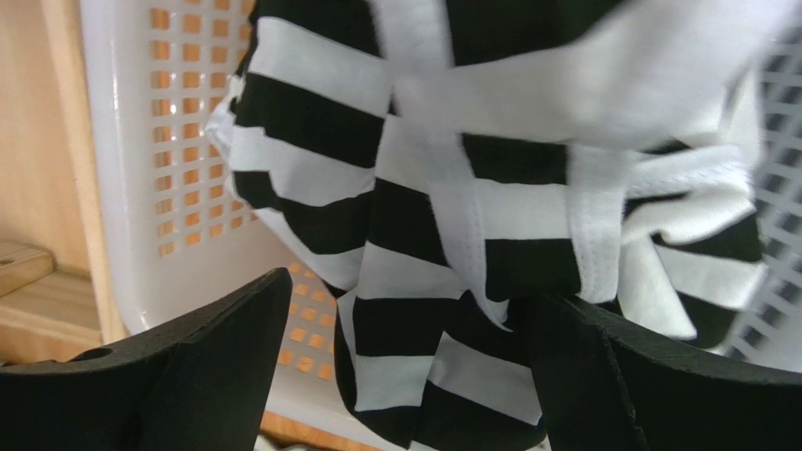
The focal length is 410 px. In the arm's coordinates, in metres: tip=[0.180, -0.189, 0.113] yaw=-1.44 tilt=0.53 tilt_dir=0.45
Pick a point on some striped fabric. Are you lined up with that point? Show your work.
Striped fabric: pixel (423, 235)
Spot straight below the gripper: (404, 281)
Offset right in the picture ≈ 0.010 m
Offset up in the picture ≈ 0.028 m
Picture right, in the arm's axes = (cos(yaw), sin(yaw)) = (cos(-1.44), sin(-1.44)) = (0.130, -0.991)
Picture up, in the arm's axes = (-sin(yaw), cos(yaw)) = (0.991, 0.130)
Move = offset right × picture right + offset up × picture up = 0.010 × (0.130, -0.991) + 0.028 × (0.991, 0.130) = (0.029, -0.006) m
Goal = tip + move = (0.180, -0.189) + (0.029, -0.006) = (0.209, -0.195) m
Length of the move = √(0.029² + (-0.006)²) = 0.030 m
Lined up (within 0.02 m)? 0.030 ≥ 0.02, so no
